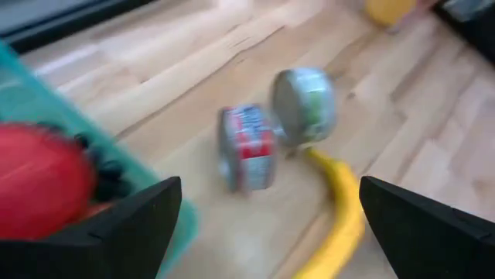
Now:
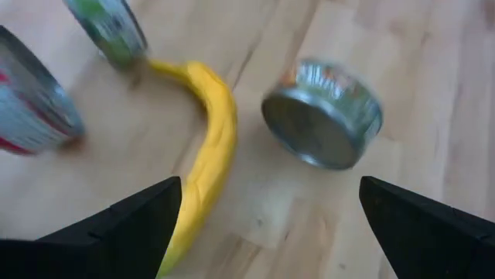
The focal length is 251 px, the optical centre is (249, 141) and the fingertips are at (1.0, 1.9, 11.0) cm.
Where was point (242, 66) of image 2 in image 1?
[364, 171]
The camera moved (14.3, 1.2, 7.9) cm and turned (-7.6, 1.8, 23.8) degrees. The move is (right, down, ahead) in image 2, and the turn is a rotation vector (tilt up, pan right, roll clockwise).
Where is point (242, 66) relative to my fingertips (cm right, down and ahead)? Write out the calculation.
In image 1: (364, 171)
Lens distortion: small
With the camera's turn undone = (364, 171) rotated by (7.6, -1.8, -23.8) degrees = (351, 91)
Shift in x = 351 − 242 = 109 px
Pixels from centre = 351 − 249 = 102 px
Depth = (focal length × move right − pixels from centre × move ahead) ÷ shift = (251 × 14.3 − 102 × 7.9) ÷ 109 = (3589.3 − 805.8) ÷ 109 = 2783.5 ÷ 109 = 25.5 cm
Right of the camera = (x − centre x) × depth ÷ focal length = (242 − 249) × 25.5 ÷ 251 = -0.7 cm
Down from the camera = (y − centre y) × depth ÷ focal length = (66 − 141) × 25.5 ÷ 251 = -7.6 cm
From the fingertips = (right, down, depth) − fingertips = (-0.7, -7.6, 25.5) − (1.0, 1.9, 11.0) = (-1.7, -9.5, 14.5) cm
Between the fingers? no
